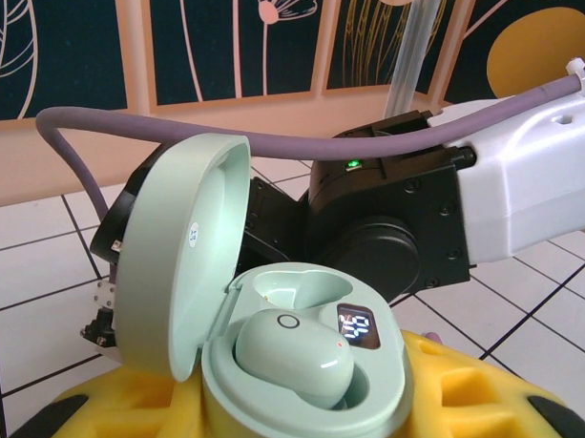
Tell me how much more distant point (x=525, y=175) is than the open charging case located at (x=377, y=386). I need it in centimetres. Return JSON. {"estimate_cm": 7.3}
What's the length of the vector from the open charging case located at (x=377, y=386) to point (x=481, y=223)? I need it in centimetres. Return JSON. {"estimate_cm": 10.4}
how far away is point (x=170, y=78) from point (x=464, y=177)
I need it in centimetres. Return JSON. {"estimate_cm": 52.7}
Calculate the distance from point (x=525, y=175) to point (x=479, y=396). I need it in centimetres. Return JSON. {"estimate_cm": 9.9}
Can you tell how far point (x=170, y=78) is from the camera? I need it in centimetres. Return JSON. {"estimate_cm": 56.2}
